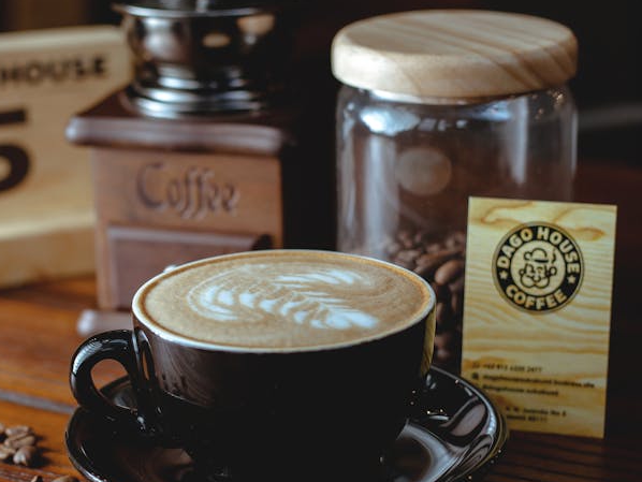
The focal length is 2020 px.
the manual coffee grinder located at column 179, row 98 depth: 86.6 cm
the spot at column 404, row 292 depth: 71.0 cm
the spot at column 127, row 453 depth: 73.0 cm
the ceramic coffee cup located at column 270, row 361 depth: 66.6 cm
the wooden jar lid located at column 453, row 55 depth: 76.3 cm
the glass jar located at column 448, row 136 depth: 81.2 cm
